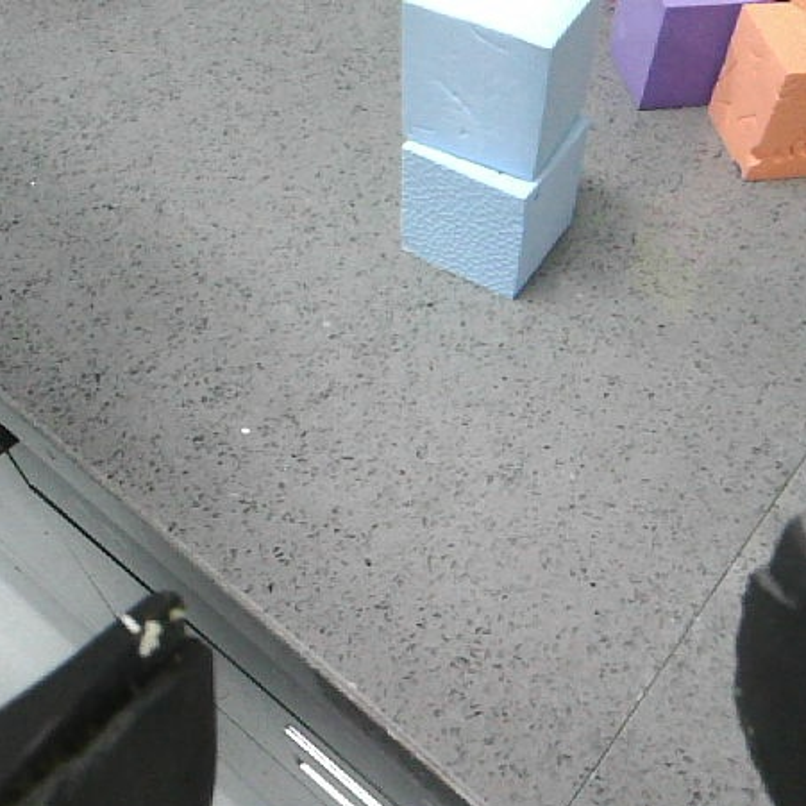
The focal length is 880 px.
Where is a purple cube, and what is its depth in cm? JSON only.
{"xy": [667, 43], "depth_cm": 45.3}
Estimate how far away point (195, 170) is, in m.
0.44
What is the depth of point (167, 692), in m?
0.10
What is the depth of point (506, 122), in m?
0.34
